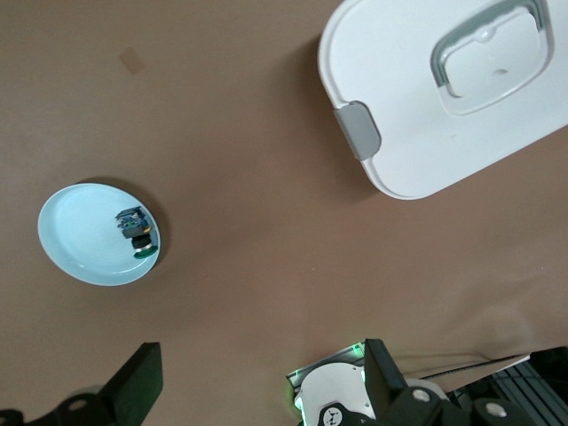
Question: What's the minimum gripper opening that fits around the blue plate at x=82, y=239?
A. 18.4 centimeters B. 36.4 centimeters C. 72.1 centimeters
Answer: A.

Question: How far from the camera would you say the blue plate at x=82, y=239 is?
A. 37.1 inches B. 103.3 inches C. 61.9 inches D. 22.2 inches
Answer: D.

